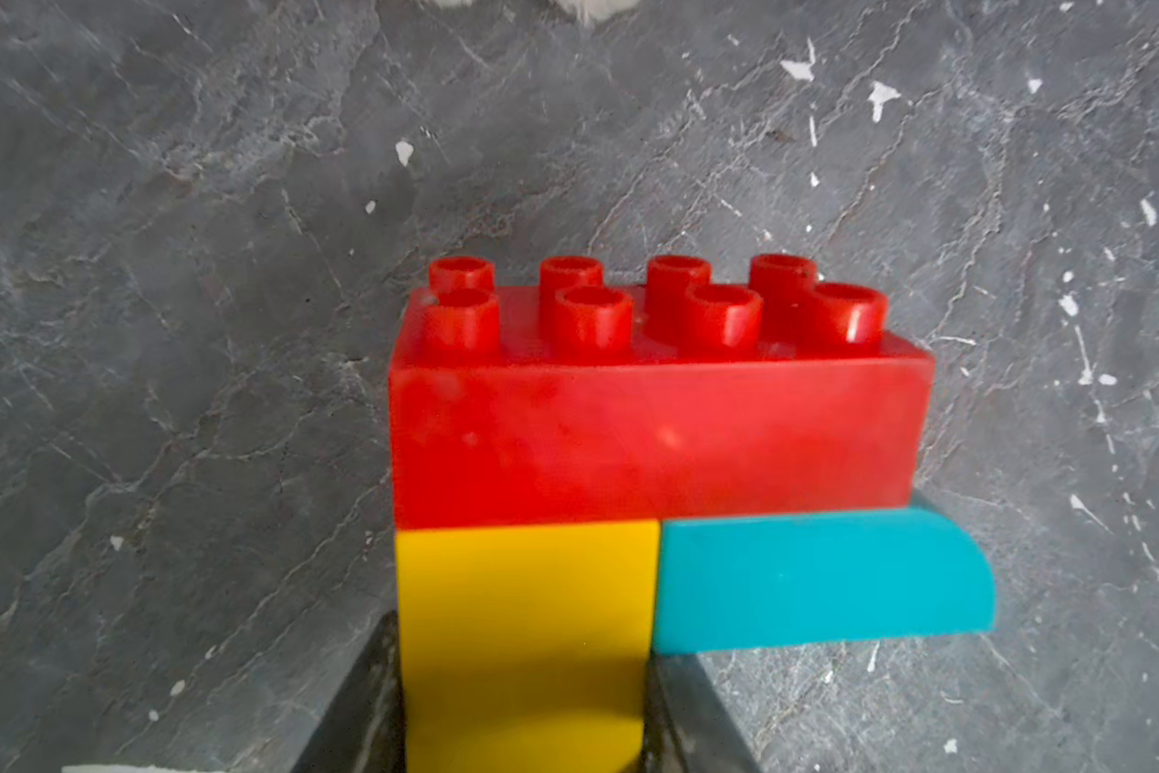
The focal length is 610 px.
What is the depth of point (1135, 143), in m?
0.174
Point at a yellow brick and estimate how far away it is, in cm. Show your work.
Position in the image: (524, 604)
Edges: (401, 663), (648, 653)
Apparent size = sqrt((648 - 401)**2 + (663 - 653)**2) = 247 px
Real size ~ 3.1 cm
Distance = focal length * real size / apparent size = 610 * 3.1 / 247 = 7.7 cm
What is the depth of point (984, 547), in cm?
15.5
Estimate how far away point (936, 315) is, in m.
0.164
